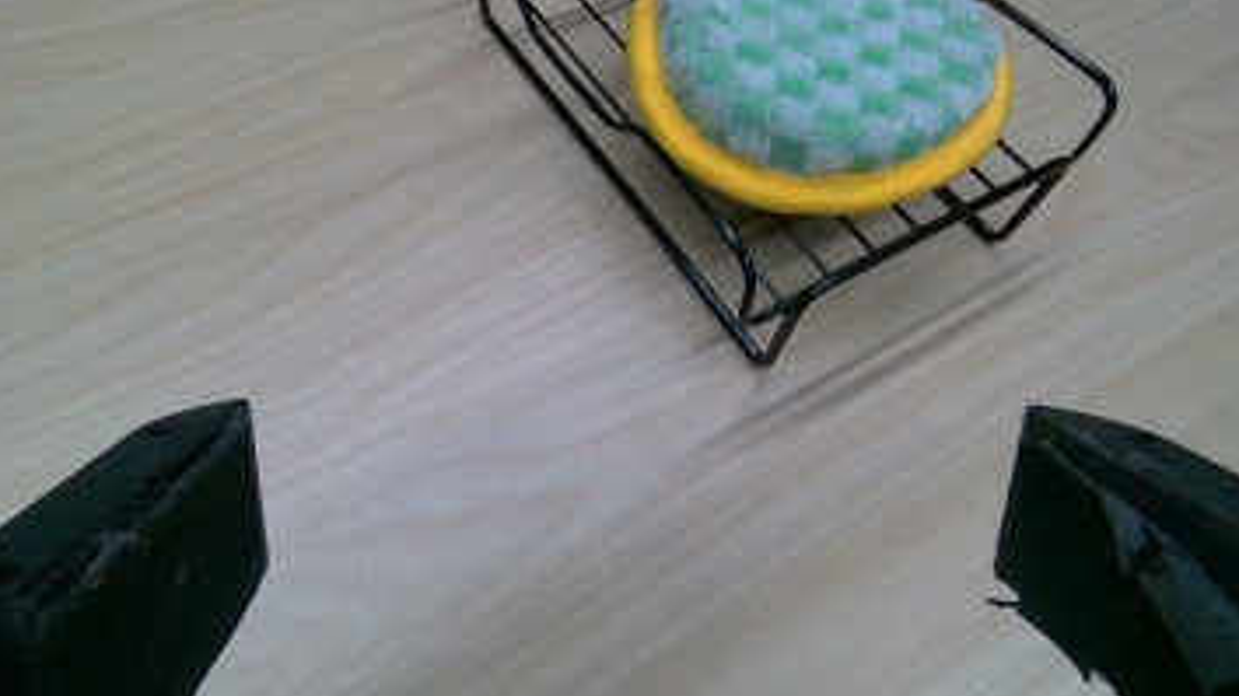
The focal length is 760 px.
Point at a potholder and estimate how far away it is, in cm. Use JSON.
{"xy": [824, 75], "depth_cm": 22.0}
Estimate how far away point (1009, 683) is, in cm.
20.5
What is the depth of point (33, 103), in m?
0.29
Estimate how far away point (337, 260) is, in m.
0.26
